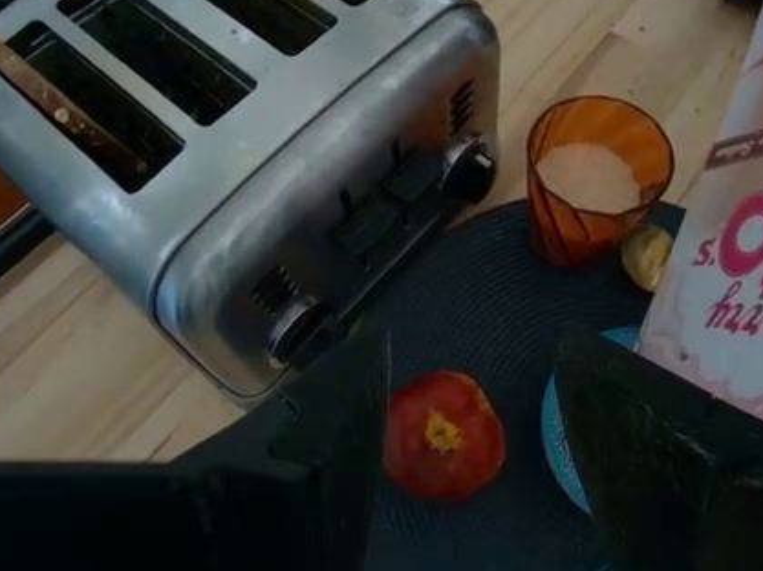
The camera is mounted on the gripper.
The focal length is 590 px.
> Packing a shelf left to right in the order shown in the photo, does the red apple at <443, 434> go in before or after the brown strip at <63, 99>?
(a) after (b) before
a
> Which direction, left or right in the image, do you nudge the brown strip at <63, 99> to move it nearer the red apple at <443, 434>?
(a) left (b) right
b
> Sweeping upward from the bottom border of the picture, would the brown strip at <63, 99> be reached after the red apple at <443, 434>?
(a) no (b) yes
b
> If the robot must leave behind whichever item appears nearer the top of the photo, which of the red apple at <443, 434> or the brown strip at <63, 99> does it take?
(a) the red apple (b) the brown strip
a
